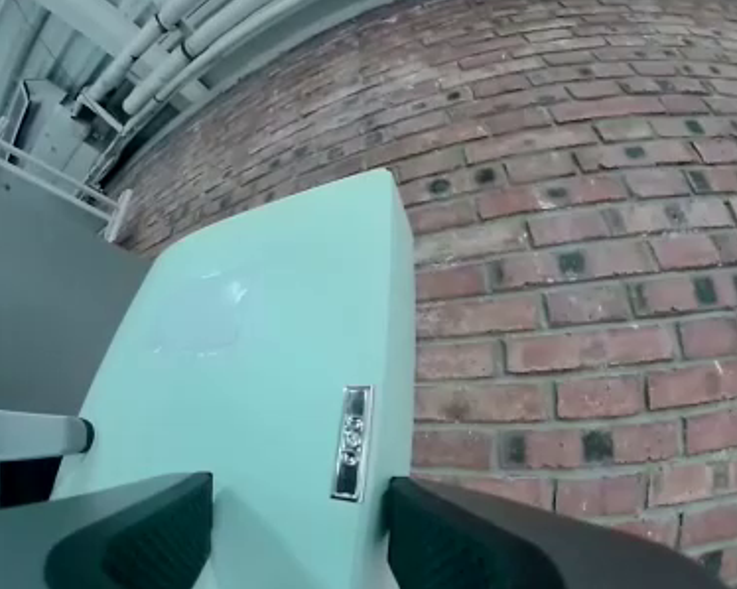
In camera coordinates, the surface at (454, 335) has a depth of 41.1 cm.
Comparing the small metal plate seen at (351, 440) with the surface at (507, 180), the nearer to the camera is the small metal plate seen at (351, 440).
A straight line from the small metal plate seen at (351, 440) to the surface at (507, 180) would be 50.3 cm long.
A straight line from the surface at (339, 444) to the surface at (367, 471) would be 1.2 cm long.
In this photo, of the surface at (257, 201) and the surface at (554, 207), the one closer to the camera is the surface at (554, 207).
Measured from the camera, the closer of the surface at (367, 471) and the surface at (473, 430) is the surface at (367, 471).
